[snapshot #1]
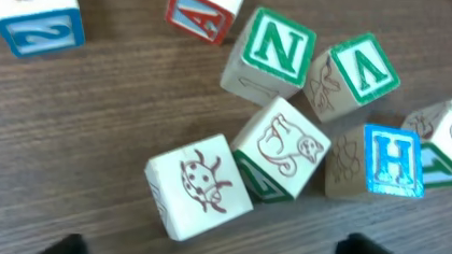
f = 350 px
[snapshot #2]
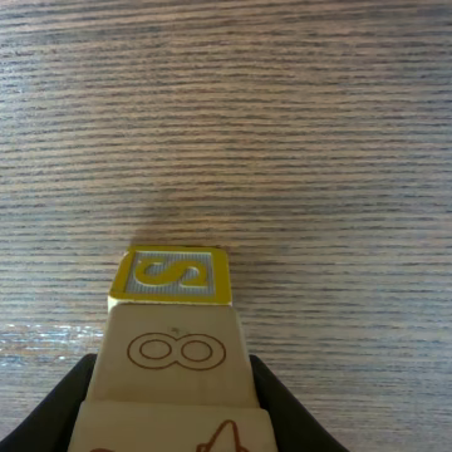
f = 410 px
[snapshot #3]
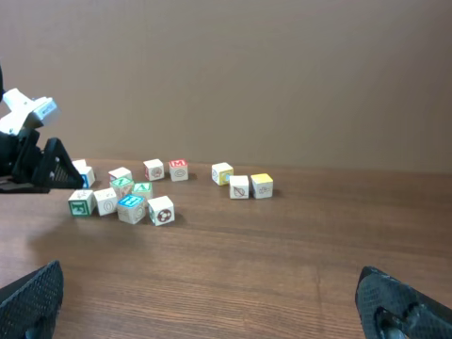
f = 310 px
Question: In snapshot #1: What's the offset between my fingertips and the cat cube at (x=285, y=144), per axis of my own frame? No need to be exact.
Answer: right 0.03 m, up 0.01 m, forward 0.05 m

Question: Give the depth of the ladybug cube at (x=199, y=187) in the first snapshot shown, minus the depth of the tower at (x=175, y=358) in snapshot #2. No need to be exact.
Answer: 0.04 m

